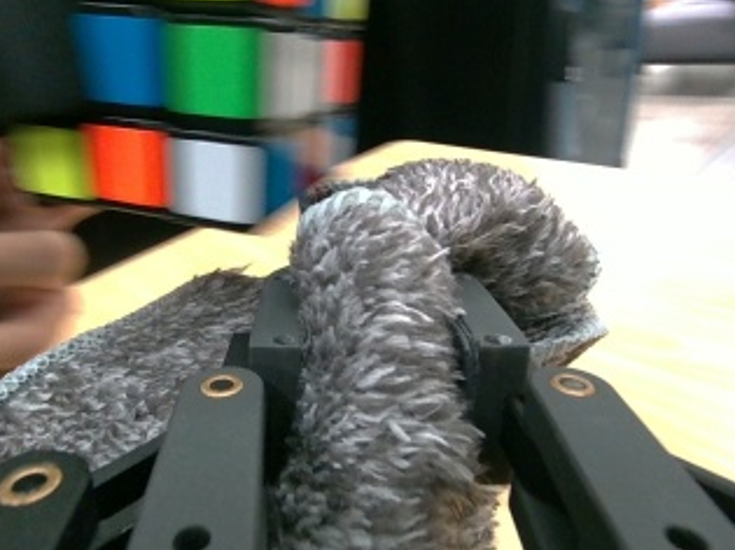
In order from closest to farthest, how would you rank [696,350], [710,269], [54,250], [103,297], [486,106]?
1. [54,250]
2. [696,350]
3. [710,269]
4. [103,297]
5. [486,106]

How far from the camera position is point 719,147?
7.054 feet

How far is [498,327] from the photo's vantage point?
78mm

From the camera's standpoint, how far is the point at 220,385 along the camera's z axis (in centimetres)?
7.0

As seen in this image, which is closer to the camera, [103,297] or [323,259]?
[323,259]

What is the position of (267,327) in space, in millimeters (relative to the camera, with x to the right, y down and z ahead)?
(-16, 8, 79)

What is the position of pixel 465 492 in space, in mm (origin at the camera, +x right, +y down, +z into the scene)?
(13, 29, 69)

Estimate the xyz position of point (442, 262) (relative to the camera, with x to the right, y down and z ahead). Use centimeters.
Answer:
(1.1, -0.2, 8.1)

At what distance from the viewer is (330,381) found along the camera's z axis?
7.1 centimetres

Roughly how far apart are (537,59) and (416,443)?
1.472m

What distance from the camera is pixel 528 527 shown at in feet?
0.217

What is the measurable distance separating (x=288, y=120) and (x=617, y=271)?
334 mm

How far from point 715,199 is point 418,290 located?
0.464m

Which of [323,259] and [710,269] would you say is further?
[710,269]

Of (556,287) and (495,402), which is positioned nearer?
(495,402)

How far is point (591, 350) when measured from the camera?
0.985 feet

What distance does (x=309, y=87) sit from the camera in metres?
0.098

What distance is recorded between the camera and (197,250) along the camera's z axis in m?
0.487

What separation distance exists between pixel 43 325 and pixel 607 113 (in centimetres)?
196.0

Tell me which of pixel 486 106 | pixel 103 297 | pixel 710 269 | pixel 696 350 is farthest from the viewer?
pixel 486 106

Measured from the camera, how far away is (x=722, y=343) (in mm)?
294

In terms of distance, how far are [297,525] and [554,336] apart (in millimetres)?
66
